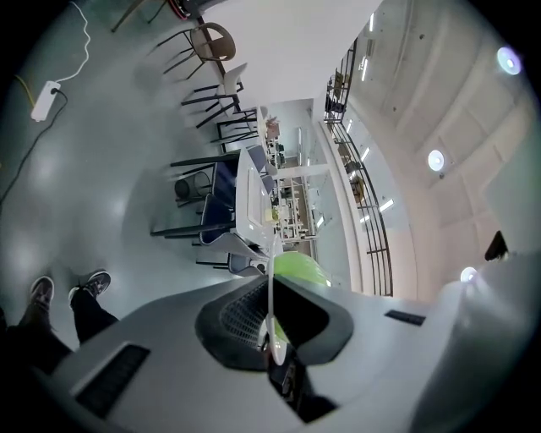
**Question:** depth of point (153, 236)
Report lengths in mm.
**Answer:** about 754 millimetres

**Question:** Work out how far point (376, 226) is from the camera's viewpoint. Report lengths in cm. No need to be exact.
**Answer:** about 302 centimetres

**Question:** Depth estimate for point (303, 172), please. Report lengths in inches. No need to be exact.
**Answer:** about 149 inches

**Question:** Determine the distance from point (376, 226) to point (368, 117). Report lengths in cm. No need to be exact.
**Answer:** about 498 centimetres

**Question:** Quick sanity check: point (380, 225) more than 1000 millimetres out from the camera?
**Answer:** yes

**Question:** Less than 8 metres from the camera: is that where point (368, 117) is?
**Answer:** yes

